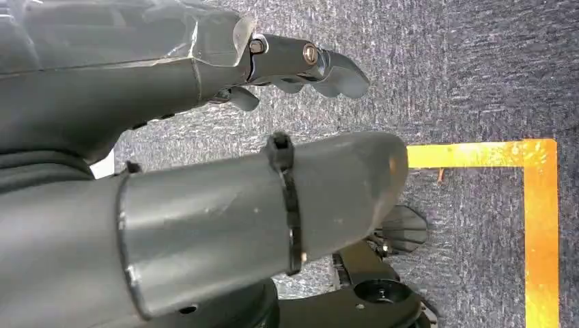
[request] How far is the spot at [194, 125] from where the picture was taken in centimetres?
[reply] about 82.4 centimetres
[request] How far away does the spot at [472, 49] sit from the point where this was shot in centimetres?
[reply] about 50.1 centimetres
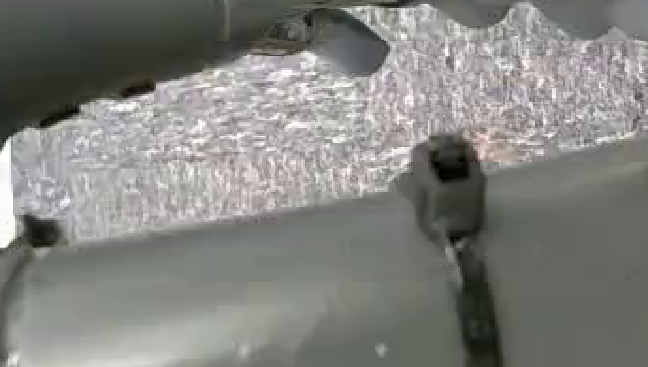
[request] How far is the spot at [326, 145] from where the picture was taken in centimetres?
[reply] about 78.5 centimetres
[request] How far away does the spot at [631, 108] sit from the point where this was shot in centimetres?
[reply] about 58.3 centimetres
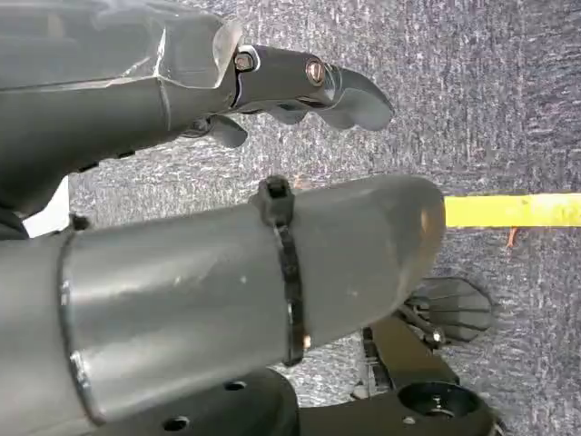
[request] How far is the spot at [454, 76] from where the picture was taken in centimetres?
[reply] about 54.2 centimetres
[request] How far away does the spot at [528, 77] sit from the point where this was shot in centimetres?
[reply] about 49.7 centimetres
